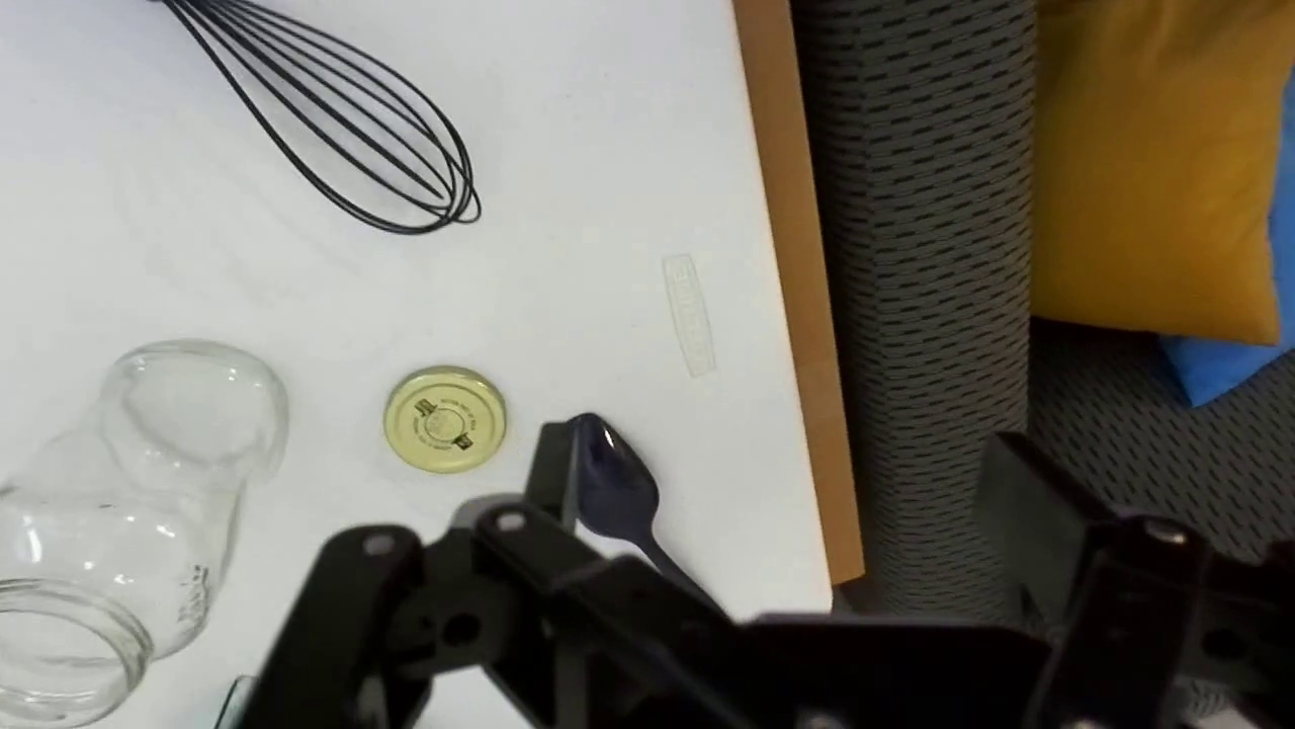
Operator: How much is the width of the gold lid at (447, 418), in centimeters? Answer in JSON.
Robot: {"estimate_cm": 6.5}
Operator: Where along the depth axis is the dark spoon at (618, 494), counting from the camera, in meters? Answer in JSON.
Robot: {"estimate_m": 0.440}
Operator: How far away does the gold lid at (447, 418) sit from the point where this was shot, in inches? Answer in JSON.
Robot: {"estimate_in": 16.2}
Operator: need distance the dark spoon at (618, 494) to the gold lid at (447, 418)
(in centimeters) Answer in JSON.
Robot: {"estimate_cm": 10.9}
